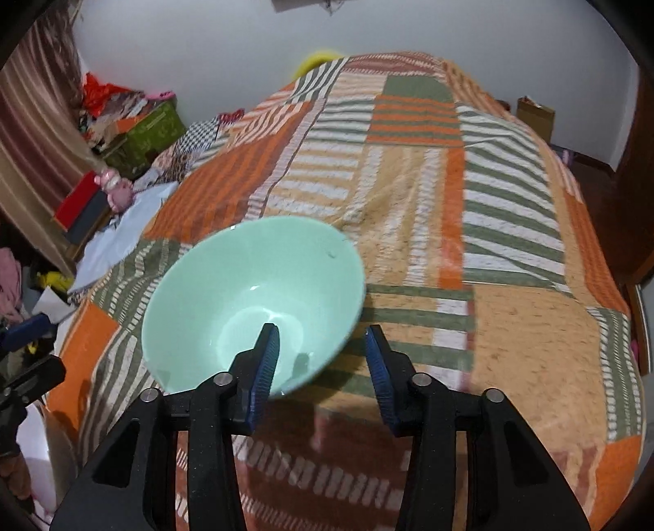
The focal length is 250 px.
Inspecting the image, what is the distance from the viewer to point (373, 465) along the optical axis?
0.100 metres

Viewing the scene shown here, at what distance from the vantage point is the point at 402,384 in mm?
76

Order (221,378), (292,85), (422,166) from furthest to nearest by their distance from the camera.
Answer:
(292,85), (422,166), (221,378)

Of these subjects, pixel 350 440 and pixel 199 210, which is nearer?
pixel 350 440

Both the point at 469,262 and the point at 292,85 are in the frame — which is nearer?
the point at 469,262

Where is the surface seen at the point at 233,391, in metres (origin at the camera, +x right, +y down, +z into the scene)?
(-0.028, 0.039, 0.072)

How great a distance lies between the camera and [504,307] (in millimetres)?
134

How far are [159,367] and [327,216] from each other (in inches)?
7.28

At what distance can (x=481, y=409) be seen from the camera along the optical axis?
0.060 meters

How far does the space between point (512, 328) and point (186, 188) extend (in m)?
0.391

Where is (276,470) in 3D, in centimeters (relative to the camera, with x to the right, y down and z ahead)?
(-2.3, 10.8, 10.3)

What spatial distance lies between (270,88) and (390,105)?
48.11 inches

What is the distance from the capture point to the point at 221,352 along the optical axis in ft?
0.542

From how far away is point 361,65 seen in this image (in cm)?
35.9

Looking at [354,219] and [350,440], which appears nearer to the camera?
[350,440]

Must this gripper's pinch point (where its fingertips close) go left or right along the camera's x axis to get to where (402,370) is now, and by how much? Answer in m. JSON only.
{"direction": "right", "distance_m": 0.029}

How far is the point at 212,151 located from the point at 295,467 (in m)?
0.517

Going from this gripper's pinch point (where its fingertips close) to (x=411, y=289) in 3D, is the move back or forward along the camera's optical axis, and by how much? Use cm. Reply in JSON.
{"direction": "forward", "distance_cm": 4.1}

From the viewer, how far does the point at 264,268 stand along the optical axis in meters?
0.185

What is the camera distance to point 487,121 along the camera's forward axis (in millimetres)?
235

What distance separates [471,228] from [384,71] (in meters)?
0.353

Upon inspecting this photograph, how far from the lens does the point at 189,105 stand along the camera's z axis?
123.1 cm

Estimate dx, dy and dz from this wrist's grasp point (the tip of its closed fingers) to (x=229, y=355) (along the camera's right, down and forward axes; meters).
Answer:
(-0.065, 0.022, 0.034)

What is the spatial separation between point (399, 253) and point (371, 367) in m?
0.121

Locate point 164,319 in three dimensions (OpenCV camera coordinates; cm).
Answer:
(-10.5, 3.3, 14.6)

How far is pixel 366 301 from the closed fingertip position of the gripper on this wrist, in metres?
0.053

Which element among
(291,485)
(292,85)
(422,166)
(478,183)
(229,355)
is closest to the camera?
(291,485)
